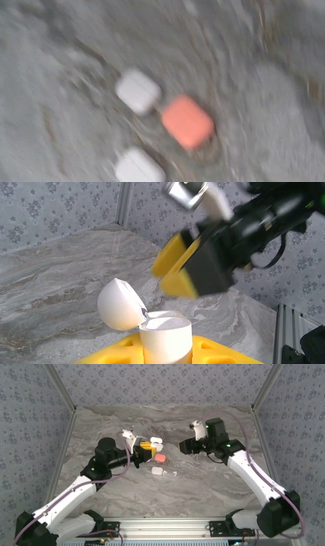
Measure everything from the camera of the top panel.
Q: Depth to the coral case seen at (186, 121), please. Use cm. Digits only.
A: 31.3
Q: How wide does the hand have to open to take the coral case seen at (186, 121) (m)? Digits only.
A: 0.061
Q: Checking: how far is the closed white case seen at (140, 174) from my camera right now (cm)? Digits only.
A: 31.1
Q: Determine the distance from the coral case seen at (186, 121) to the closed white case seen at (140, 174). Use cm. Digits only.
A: 7.7
